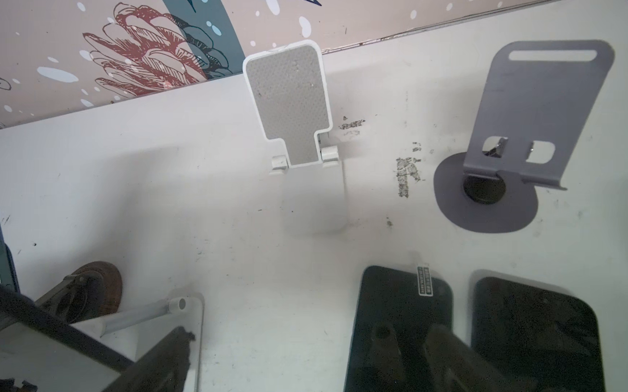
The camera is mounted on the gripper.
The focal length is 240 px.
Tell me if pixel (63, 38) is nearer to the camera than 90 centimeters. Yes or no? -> yes
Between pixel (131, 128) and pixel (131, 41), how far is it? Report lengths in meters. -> ~0.140 meters
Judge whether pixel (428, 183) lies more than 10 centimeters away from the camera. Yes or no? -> yes
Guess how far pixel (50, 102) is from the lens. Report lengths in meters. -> It's 0.507 meters away.
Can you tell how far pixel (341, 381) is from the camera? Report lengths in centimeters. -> I'd estimate 18.9 centimeters.
